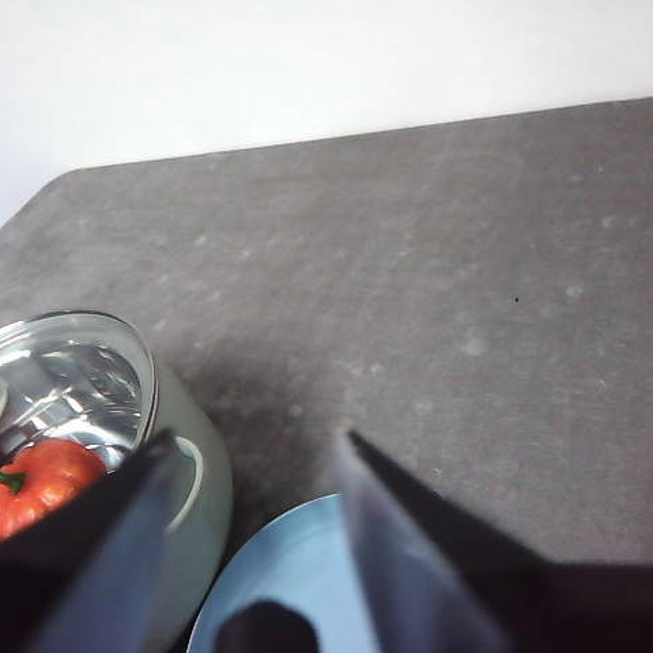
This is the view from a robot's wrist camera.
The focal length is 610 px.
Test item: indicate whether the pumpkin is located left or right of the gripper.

left

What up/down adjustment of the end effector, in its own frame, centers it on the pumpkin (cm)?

16.5 down

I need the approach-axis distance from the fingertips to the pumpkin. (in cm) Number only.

21.3

